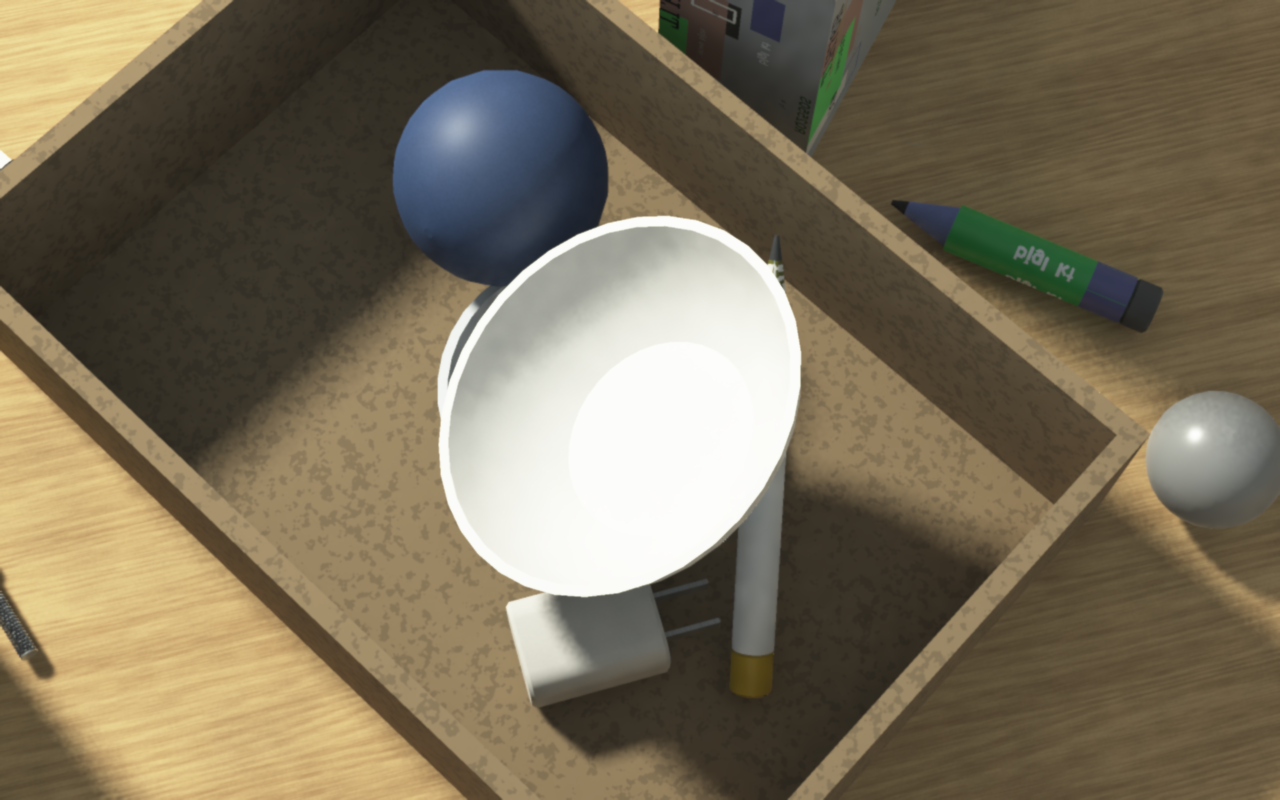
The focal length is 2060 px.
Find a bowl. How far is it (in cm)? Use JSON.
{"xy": [621, 407], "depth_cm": 61.5}
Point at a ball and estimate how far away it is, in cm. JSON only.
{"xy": [1215, 459], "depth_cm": 62.0}
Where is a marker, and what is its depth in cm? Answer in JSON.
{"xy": [1038, 263], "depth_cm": 67.0}
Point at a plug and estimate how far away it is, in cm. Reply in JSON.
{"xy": [593, 640], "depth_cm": 61.2}
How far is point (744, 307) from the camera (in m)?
0.594
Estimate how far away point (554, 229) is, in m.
0.616
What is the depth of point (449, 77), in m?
0.705
